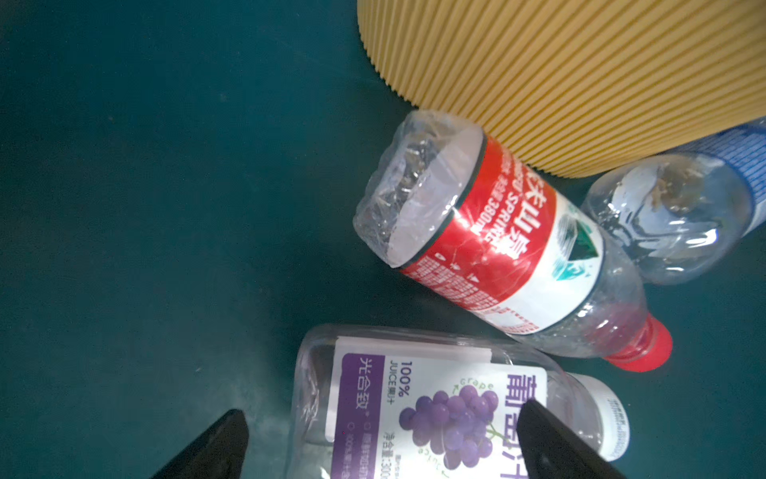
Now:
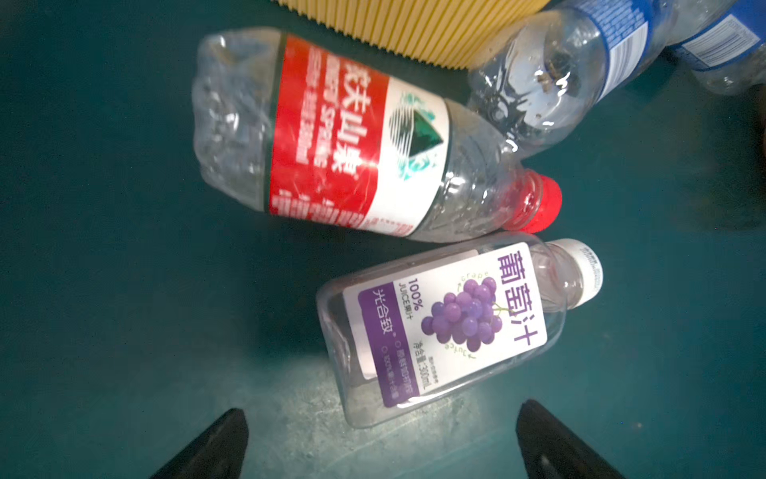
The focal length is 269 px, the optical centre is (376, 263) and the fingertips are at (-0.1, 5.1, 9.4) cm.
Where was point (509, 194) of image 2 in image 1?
[627, 328]
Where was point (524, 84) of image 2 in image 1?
[656, 225]
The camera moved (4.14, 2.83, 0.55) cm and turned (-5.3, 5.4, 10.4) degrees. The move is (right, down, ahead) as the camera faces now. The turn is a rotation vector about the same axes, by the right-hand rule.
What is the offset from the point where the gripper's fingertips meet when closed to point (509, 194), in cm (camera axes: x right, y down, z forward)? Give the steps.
In image 1: (627, 328)
Lens distortion: small
Without the rotation = (627, 328) rotated by (5.3, -5.4, -10.4) degrees = (586, 258)
Shift in x = 586 − 509 = 77 px
Pixels from centre = 586 − 376 = 210 px
Depth = (focal length × move right − pixels from centre × move ahead) / shift = (269 × 4.14 − 210 × 0.55) / 77 = (1113.66 − 115.5) / 77 = 998.16 / 77 = 13.0 cm
Right of the camera ≈ 6.4 cm
Down from the camera ≈ -3.1 cm
Offset = (right, down, depth) − fingertips = (6.4, -3.1, 13.0) − (-0.1, 5.1, 9.4) = (6.5, -8.2, 3.6) cm
Between the fingers? no
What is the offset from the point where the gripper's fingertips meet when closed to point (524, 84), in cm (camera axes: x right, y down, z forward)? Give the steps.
In image 1: (656, 225)
Lens distortion: small
Without the rotation = (656, 225) rotated by (5.3, -5.4, -10.4) degrees = (601, 159)
Shift in x = 601 − 524 = 77 px
Pixels from centre = 601 − 376 = 225 px
Depth = (focal length × move right − pixels from centre × move ahead) / shift = (269 × 4.14 − 225 × 0.55) / 77 = (1113.66 − 123.75) / 77 = 989.91 / 77 = 12.9 cm
Right of the camera ≈ 7.2 cm
Down from the camera ≈ -8.1 cm
Offset = (right, down, depth) − fingertips = (7.2, -8.1, 12.9) − (-0.1, 5.1, 9.4) = (7.3, -13.2, 3.5) cm
Between the fingers? no
